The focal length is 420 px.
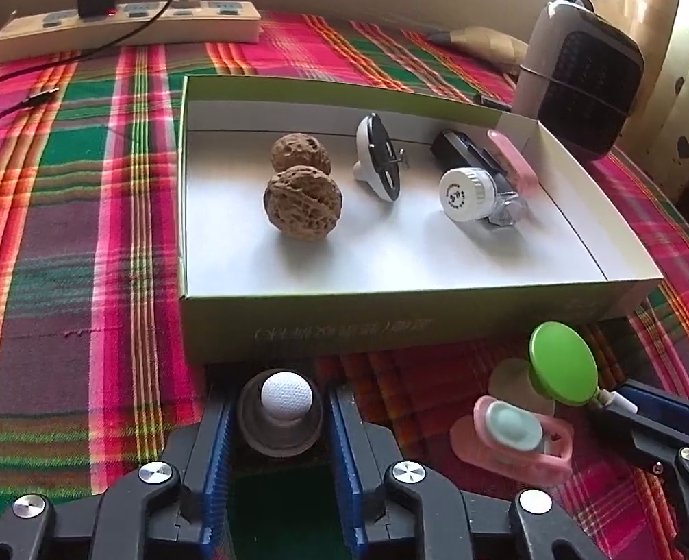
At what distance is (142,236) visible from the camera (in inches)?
6.20

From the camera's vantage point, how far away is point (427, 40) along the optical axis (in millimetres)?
490

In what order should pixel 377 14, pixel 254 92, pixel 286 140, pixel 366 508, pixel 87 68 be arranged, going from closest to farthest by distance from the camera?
pixel 366 508, pixel 286 140, pixel 254 92, pixel 87 68, pixel 377 14

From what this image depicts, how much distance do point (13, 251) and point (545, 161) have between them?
0.315m

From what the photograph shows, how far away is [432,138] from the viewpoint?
0.256m

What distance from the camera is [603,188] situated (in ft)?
1.063

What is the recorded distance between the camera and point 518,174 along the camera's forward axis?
0.230 metres

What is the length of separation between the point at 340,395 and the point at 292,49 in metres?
0.339

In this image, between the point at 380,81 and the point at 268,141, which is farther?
the point at 380,81

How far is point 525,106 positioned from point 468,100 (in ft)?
0.207

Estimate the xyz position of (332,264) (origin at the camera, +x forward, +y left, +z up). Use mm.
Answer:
(172, 5, 6)

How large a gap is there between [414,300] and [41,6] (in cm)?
55.0

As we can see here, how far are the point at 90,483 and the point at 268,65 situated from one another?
0.304 metres

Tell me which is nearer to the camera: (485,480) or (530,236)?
(485,480)

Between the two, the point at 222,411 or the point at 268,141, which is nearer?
the point at 222,411

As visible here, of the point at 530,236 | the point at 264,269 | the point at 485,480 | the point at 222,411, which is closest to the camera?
the point at 222,411

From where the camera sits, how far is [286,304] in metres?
0.112

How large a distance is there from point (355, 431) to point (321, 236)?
0.300ft

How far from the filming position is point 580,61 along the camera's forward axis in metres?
0.271

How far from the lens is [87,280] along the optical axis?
0.447ft

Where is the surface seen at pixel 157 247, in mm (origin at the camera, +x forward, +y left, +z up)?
(155, 74, 13)

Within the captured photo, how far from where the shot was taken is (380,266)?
0.585ft

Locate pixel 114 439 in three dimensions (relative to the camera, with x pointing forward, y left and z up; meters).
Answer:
(0.105, 0.067, -0.048)
